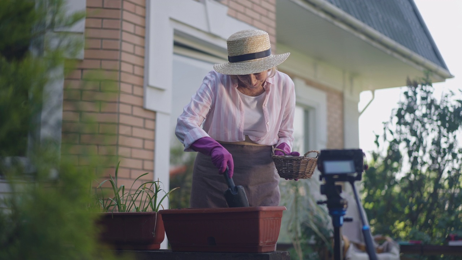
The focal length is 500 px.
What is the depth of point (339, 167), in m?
3.21
